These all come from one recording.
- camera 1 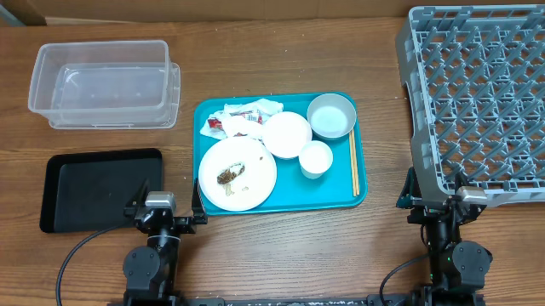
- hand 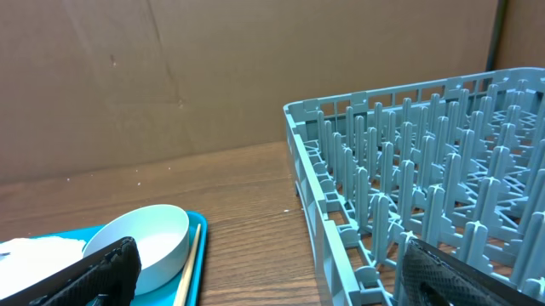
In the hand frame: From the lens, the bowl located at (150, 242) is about 36.9cm away.
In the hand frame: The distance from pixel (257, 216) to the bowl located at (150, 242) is 14.8cm.
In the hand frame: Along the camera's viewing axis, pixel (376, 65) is 57.4cm out.
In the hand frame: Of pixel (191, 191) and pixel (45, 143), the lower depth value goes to pixel (191, 191).
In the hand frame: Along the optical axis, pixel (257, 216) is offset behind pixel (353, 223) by 6.5cm.
